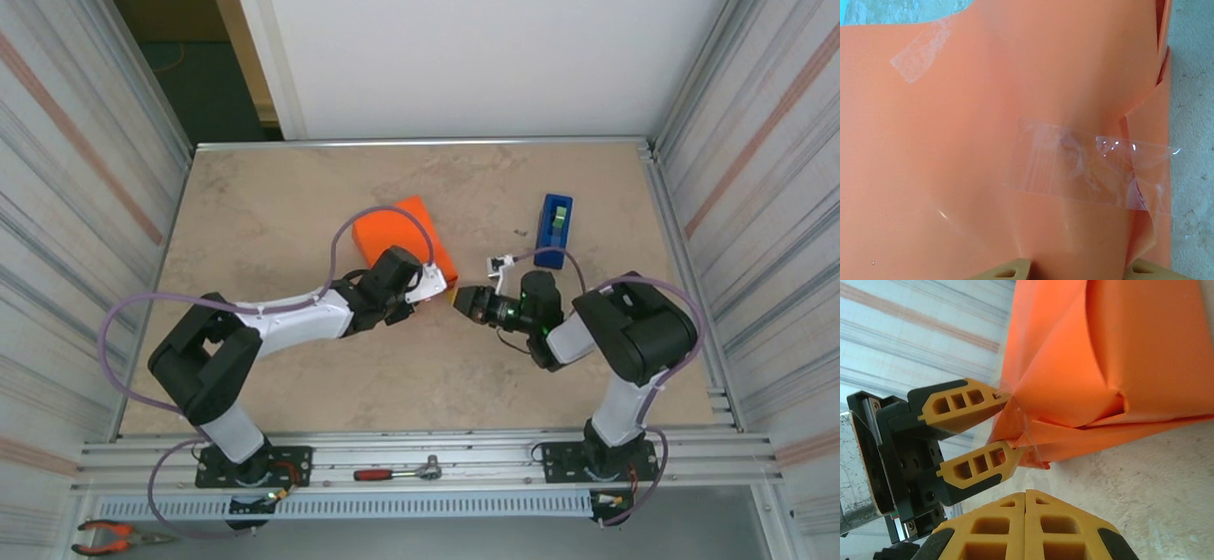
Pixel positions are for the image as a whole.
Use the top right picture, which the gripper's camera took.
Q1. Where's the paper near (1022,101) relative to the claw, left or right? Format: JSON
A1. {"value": "left"}

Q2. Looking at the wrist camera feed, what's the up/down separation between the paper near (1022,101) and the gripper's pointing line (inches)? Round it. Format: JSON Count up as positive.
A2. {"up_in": 2}

